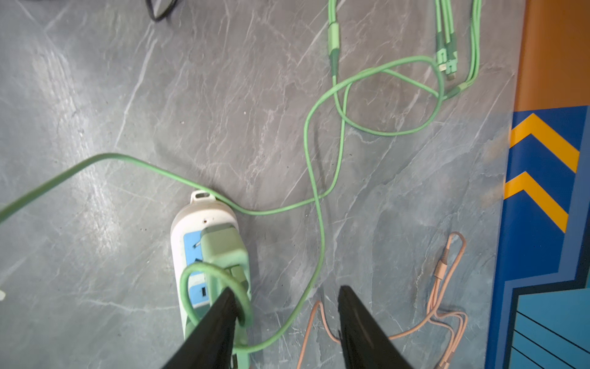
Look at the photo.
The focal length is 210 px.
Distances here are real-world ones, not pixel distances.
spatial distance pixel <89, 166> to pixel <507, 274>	61.2 centimetres
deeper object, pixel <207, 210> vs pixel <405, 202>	pixel <405, 202>
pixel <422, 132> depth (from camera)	25.4 centimetres
